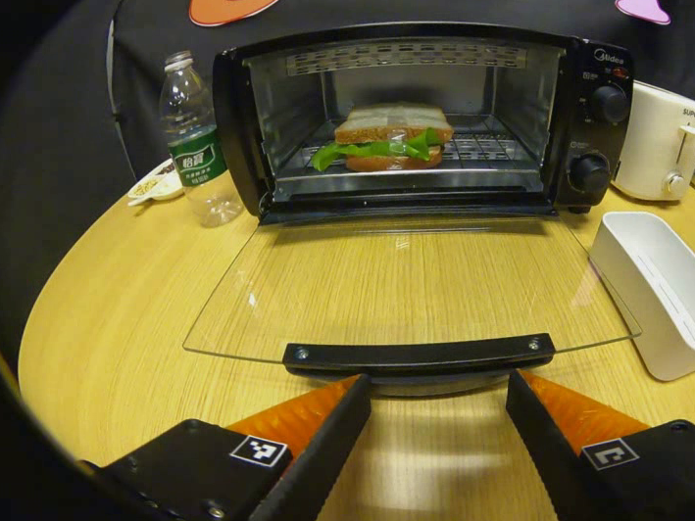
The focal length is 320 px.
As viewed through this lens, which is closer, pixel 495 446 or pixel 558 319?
pixel 495 446

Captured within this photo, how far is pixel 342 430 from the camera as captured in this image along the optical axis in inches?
4.26

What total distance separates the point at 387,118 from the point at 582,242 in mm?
216

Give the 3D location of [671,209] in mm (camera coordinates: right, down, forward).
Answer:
(369, -67, 212)

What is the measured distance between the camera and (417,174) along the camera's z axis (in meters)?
0.246

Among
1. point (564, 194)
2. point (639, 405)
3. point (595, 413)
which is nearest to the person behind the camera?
point (595, 413)

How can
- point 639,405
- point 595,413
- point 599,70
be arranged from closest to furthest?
point 595,413
point 639,405
point 599,70

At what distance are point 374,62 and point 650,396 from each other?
0.354 meters

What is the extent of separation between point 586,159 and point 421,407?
0.237 m

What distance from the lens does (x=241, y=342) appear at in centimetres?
21.1

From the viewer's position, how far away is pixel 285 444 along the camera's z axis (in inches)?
3.51

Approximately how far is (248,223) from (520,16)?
24.95 inches

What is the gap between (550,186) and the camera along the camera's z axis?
8.31 inches

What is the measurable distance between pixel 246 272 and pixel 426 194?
17.4 centimetres

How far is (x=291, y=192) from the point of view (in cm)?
28.4

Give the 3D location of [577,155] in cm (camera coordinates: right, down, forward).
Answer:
(17.2, -9.5, 18.1)

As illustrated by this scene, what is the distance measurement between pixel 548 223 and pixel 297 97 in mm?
296

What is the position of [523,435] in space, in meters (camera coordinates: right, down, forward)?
(0.066, 0.086, 0.097)

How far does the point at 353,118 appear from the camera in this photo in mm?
270

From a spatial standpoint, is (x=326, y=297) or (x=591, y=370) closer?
(x=591, y=370)

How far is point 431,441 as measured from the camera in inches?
5.26

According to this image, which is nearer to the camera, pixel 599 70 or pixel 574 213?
pixel 599 70

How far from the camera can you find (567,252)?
0.206 metres
